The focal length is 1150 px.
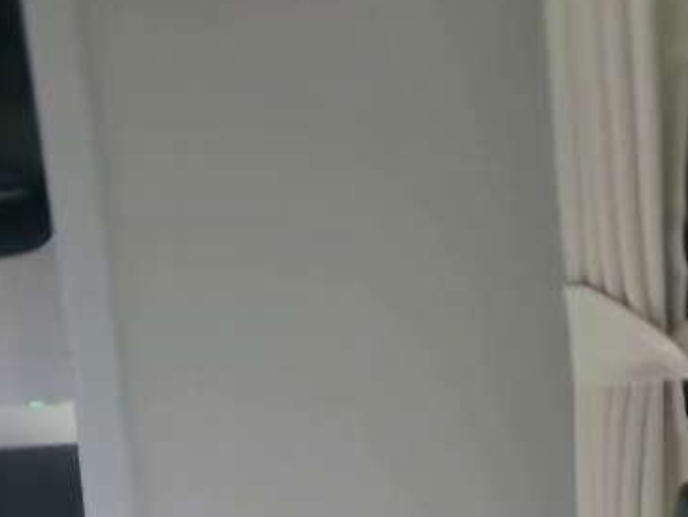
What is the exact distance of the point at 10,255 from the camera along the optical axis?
395.6 cm

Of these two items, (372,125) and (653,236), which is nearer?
(653,236)

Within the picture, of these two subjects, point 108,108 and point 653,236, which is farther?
point 108,108

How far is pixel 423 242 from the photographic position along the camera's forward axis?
4.904 feet

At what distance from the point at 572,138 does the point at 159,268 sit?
56.4 cm

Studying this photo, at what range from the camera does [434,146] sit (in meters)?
1.480

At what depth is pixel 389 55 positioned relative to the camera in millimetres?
1470

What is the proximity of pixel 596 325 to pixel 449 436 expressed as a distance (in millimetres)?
310

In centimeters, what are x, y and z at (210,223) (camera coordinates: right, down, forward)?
(-17.4, -4.5, 150.7)

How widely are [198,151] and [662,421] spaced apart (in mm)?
666

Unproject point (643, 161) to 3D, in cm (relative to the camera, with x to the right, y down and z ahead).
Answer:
(31.7, -10.3, 122.4)

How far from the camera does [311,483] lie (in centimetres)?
154.0

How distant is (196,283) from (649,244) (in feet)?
1.949

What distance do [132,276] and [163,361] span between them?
11.9cm

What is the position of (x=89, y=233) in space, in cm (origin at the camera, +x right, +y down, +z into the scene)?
(-33.1, -3.3, 151.4)

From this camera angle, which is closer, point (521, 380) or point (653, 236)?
point (653, 236)

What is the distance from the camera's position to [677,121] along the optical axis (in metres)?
1.216

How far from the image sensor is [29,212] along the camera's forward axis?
393.9 centimetres

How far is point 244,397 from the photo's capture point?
1.531 m

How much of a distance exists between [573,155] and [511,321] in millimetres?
288

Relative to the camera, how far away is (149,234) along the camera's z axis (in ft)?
4.963
